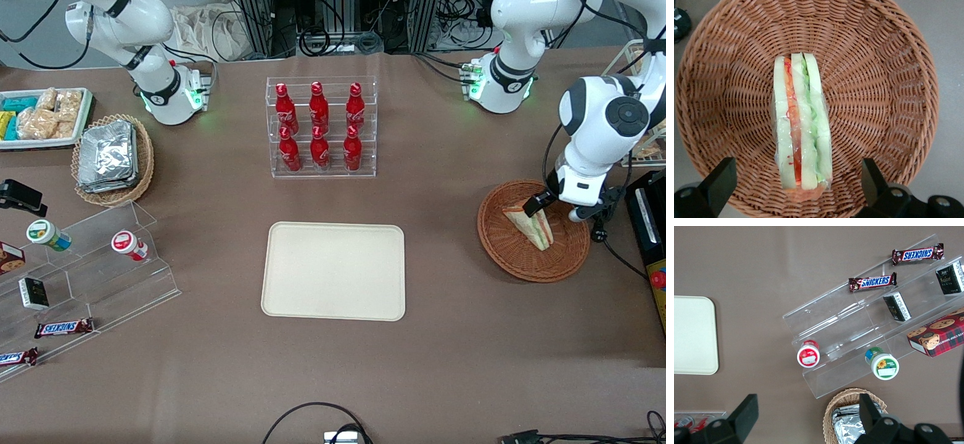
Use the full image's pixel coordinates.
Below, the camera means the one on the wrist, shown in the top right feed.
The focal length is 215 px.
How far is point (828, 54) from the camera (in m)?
0.27
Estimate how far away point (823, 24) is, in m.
0.27
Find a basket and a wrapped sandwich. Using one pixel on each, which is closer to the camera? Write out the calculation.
Basket: at (881, 79), depth ~ 27.2 cm
Wrapped sandwich: at (801, 130), depth ~ 19.5 cm
Depths: 19.5 < 27.2
Answer: wrapped sandwich
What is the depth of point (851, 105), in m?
0.27
